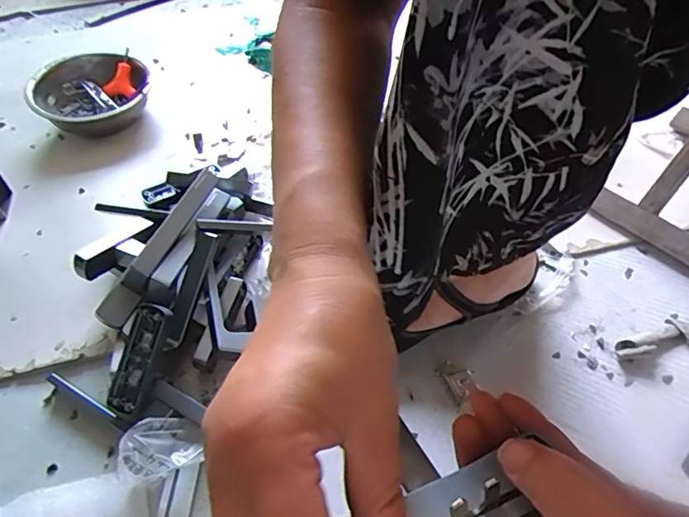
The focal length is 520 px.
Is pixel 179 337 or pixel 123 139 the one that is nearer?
pixel 179 337

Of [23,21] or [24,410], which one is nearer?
[24,410]

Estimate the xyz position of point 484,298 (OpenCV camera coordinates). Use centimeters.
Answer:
(13.2, 3.8, 48.8)

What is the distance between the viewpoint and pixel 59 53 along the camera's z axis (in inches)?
40.48

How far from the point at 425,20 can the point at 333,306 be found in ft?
0.373

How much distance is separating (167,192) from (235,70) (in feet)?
1.283

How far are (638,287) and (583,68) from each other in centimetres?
40.9

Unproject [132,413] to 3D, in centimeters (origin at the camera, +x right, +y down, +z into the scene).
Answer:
(-19.1, 14.0, 46.7)

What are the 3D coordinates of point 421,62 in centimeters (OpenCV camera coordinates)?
(3.1, -7.8, 20.5)

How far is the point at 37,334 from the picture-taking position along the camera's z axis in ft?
1.851

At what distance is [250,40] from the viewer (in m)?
0.975

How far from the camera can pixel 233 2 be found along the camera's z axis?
112.3 cm

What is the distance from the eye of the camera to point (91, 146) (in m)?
0.788

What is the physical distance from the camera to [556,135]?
0.264 metres

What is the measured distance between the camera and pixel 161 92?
2.842 ft

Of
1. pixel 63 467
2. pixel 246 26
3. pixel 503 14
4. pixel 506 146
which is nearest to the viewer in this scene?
pixel 503 14

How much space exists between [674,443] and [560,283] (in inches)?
7.12

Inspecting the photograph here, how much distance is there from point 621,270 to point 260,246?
0.413 metres

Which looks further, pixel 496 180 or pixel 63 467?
pixel 63 467

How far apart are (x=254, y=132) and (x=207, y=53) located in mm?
274

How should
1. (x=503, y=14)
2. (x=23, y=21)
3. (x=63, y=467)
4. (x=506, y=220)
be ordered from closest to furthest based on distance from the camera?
(x=503, y=14)
(x=506, y=220)
(x=63, y=467)
(x=23, y=21)

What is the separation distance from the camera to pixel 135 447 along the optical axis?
0.421m

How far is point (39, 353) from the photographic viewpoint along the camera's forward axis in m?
0.542
